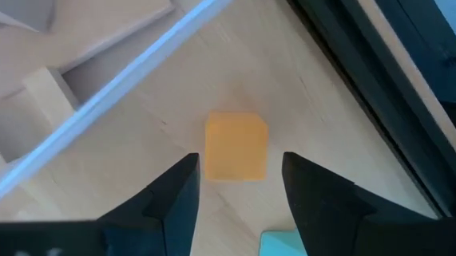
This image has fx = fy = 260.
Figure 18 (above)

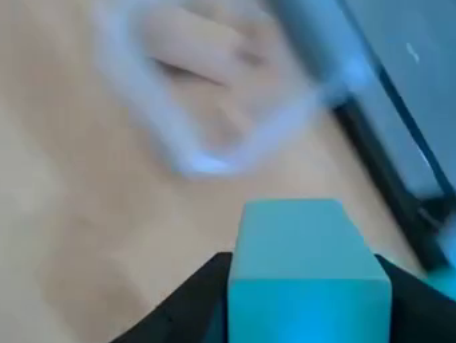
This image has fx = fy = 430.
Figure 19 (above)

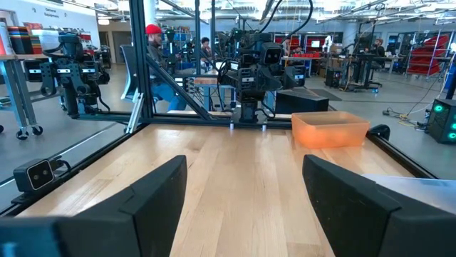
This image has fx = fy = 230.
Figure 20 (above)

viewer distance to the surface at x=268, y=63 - 24.1 inches
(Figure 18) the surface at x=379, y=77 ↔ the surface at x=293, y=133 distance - 2.0 inches
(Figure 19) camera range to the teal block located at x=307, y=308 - 3.1 inches
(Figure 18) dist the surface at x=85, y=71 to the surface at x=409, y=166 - 7.5 inches
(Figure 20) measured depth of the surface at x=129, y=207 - 2.4 inches
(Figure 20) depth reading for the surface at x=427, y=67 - 173.3 inches
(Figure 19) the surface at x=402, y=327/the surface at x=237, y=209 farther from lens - the surface at x=237, y=209
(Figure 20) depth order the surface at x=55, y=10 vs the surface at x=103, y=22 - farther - the surface at x=103, y=22
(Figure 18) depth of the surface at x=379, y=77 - 5.1 inches
